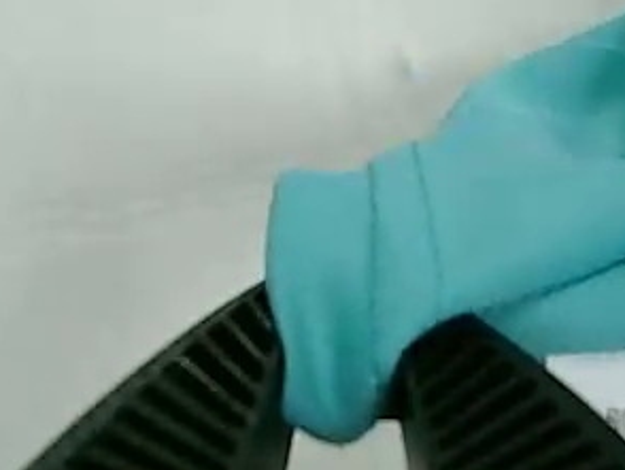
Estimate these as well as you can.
1. I wonder if the spot at x=239, y=426 is further away from the camera than the spot at x=28, y=275. (yes/no)
no
2. Camera distance of the spot at x=62, y=22? Don't use digits.
thirty-six centimetres
3. camera to the spot at x=49, y=205 distance pls
Don't use digits.
thirty-five centimetres
4. What is the true 3D distance from the spot at x=260, y=194 to the spot at x=190, y=35? Don't use digits.
six centimetres
